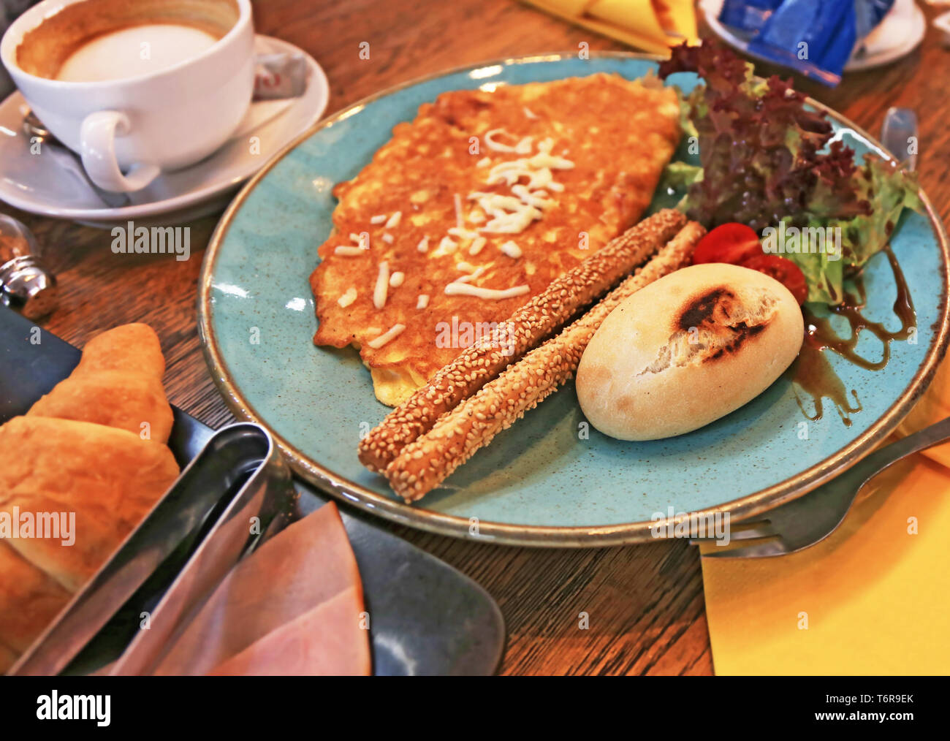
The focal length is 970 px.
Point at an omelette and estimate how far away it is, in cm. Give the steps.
Position in the image: (484, 215)
Endpoints: (316, 341), (658, 85)
Apparent size = sqrt((658 - 316)^2 + (341 - 85)^2) = 427 px
Real size: about 18.7 cm
Distance from the camera = focal length * real size / apparent size = 970 * 18.7 / 427 = 42.5 cm
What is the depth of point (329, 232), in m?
0.431
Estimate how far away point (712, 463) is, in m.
0.334
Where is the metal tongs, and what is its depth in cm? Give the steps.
Position in the image: (175, 523)
Endpoints: (51, 674), (275, 446)
Apparent size = sqrt((275 - 51)^2 + (674 - 446)^2) = 320 px
Real size: about 9.2 cm
Distance from the camera = focal length * real size / apparent size = 970 * 9.2 / 320 = 27.9 cm
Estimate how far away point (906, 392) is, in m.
0.339
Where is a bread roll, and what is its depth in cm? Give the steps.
Position in the image: (687, 351)
Endpoints: (580, 405), (793, 297)
Apparent size = sqrt((793 - 580)^2 + (405 - 297)^2) = 239 px
Real size: about 8.5 cm
Distance from the camera = focal length * real size / apparent size = 970 * 8.5 / 239 = 34.5 cm
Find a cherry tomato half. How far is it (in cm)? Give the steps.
Position in the image: (728, 245)
Endpoints: (693, 252), (758, 238)
Apparent size = sqrt((758 - 693)^2 + (252 - 238)^2) = 66 px
Real size: about 2.7 cm
Distance from the camera = focal length * real size / apparent size = 970 * 2.7 / 66 = 39.7 cm
